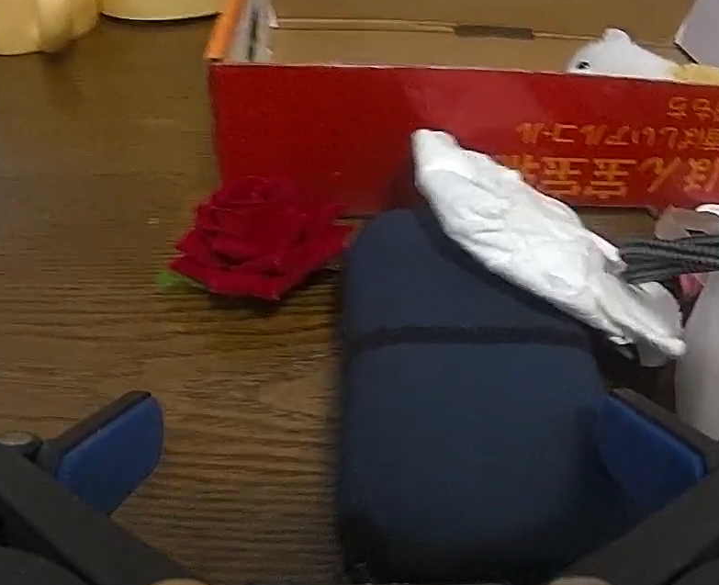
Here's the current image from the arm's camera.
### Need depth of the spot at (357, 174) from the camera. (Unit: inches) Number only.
10.6

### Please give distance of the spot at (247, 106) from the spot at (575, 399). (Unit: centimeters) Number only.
15.8

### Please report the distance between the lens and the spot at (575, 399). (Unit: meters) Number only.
0.164

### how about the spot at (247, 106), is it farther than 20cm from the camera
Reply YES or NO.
YES.

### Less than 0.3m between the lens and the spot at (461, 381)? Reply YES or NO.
YES.

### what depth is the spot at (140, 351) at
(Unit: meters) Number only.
0.229

